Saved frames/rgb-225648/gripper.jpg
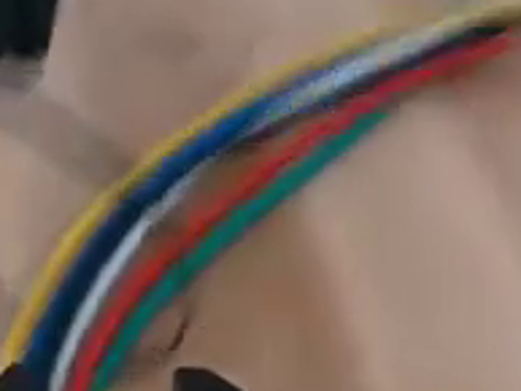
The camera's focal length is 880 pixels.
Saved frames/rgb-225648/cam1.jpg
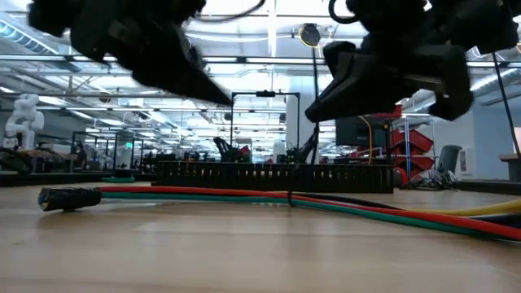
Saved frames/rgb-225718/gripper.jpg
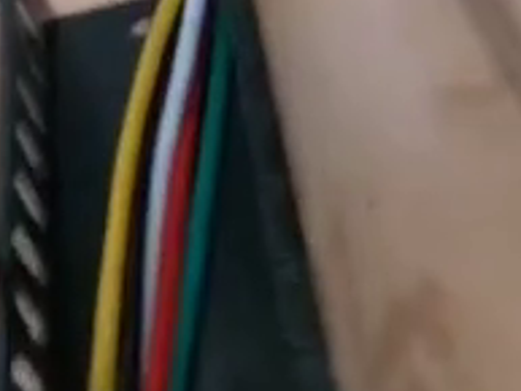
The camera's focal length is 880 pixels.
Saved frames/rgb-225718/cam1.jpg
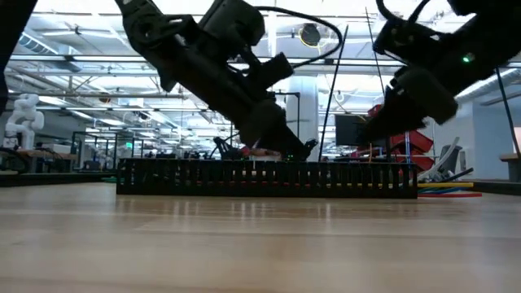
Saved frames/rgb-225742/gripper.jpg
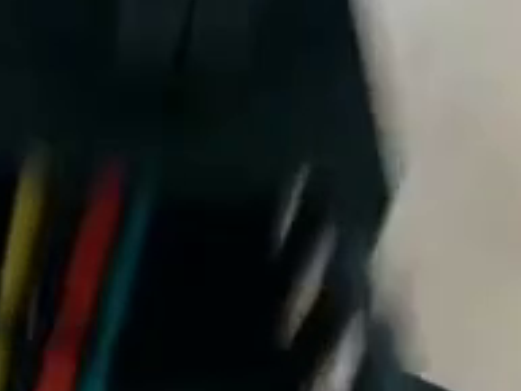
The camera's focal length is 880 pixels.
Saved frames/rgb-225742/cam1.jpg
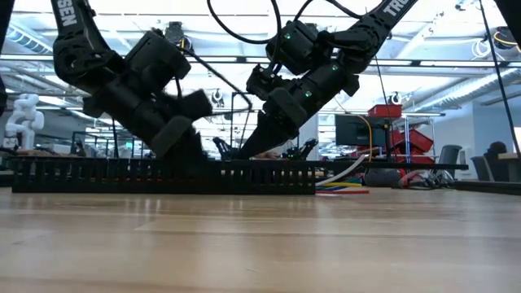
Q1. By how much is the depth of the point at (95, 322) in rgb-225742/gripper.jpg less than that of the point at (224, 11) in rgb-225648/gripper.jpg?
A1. 21cm.

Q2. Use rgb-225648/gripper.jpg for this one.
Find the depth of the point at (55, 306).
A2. 23cm.

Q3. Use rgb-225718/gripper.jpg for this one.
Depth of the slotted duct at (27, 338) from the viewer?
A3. 16cm.

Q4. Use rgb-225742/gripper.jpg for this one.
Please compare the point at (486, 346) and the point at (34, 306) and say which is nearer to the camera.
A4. The point at (34, 306).

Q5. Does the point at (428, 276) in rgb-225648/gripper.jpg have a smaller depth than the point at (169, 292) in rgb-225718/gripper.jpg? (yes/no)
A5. No.

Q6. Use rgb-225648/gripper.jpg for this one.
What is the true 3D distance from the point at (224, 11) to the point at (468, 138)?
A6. 9cm.

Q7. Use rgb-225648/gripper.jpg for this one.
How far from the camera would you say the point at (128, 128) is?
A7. 27cm.

